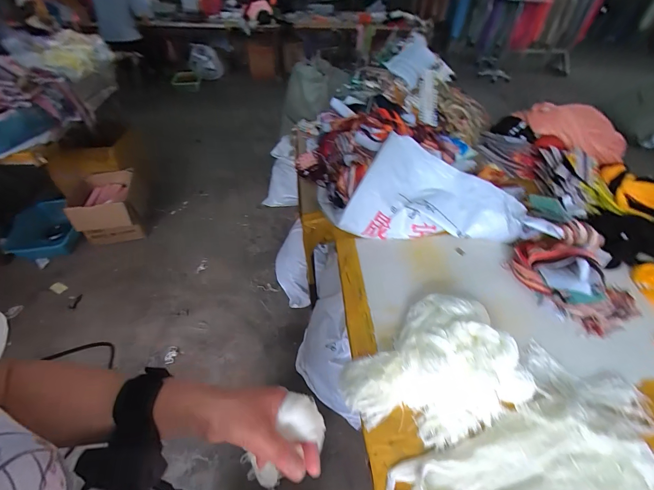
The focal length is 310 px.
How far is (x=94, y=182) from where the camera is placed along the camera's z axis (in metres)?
1.845

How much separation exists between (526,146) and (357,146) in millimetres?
751

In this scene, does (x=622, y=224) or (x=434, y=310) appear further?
(x=622, y=224)

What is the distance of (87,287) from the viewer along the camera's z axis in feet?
5.213

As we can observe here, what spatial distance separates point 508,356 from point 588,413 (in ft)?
0.548

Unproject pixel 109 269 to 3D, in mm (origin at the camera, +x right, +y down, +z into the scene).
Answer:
(-1200, 134, 1681)

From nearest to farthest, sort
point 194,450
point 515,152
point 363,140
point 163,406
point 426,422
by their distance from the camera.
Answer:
point 163,406
point 426,422
point 363,140
point 194,450
point 515,152

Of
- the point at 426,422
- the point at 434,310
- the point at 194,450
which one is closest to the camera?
the point at 426,422

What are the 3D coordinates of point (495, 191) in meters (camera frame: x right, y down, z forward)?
(0.498, -0.159, 0.909)

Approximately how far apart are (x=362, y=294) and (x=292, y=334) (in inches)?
30.04

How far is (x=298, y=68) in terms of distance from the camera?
193.3cm

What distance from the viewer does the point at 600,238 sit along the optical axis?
2.817ft

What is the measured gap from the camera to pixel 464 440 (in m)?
0.551

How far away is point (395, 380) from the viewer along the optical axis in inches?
23.40

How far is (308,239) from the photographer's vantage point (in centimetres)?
105.5

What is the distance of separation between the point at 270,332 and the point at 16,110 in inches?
55.25

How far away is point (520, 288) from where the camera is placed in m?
0.829

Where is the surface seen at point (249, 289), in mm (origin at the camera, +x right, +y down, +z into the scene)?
(-396, 228, 1568)

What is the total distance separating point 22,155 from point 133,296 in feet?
2.462

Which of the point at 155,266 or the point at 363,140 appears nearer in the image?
the point at 363,140

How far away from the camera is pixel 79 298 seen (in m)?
1.531

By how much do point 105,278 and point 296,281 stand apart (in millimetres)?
1051
